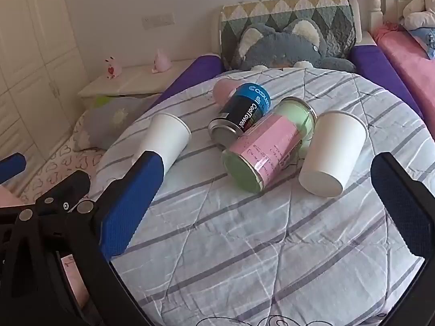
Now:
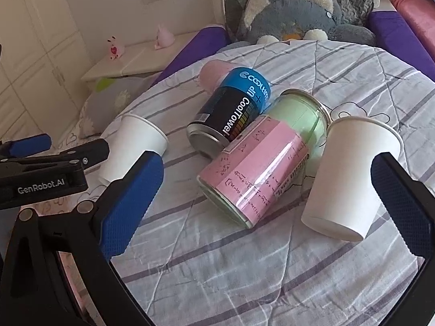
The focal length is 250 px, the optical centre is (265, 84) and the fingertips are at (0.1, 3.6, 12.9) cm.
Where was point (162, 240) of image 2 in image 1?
[189, 208]
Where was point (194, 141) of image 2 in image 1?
[214, 135]
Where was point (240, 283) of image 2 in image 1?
[255, 230]
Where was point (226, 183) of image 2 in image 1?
[248, 152]
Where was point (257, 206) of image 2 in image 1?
[267, 170]
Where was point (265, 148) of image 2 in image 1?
[272, 132]
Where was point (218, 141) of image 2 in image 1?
[235, 132]
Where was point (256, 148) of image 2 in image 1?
[267, 131]
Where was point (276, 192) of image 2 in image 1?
[280, 162]
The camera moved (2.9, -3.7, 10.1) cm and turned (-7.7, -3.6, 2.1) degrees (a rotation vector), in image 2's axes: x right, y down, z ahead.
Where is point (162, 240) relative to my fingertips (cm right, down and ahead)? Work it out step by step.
In image 1: (189, 208)
Lens distortion: too large to triangulate
Depth ≈ 19.5 cm
Right of the camera ≈ -10.2 cm
Down from the camera ≈ 15.5 cm
From the fingertips = (right, down, depth) − fingertips = (-10.2, 15.5, 19.5) − (0.1, 3.6, 12.9) = (-10.3, 11.9, 6.6) cm
Would the fingertips close on that exact spot? no
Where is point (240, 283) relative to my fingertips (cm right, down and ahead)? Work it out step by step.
In image 1: (255, 230)
Lens distortion: too large to triangulate
Depth ≈ 15.4 cm
Right of the camera ≈ -2.1 cm
Down from the camera ≈ 16.2 cm
From the fingertips = (right, down, depth) − fingertips = (-2.1, 16.2, 15.4) − (0.1, 3.6, 12.9) = (-2.2, 12.6, 2.5) cm
Would the fingertips close on that exact spot? no
